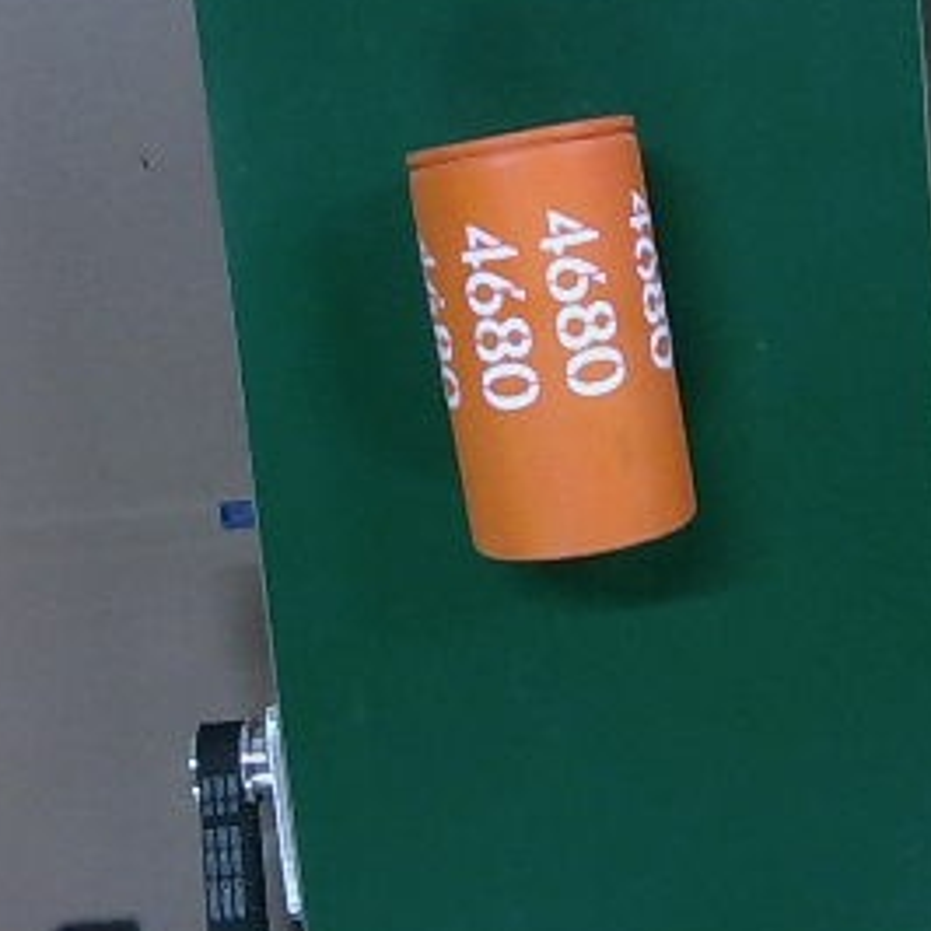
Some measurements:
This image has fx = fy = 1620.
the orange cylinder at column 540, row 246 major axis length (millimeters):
83
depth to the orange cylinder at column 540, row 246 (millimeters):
304
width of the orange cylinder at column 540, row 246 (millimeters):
45
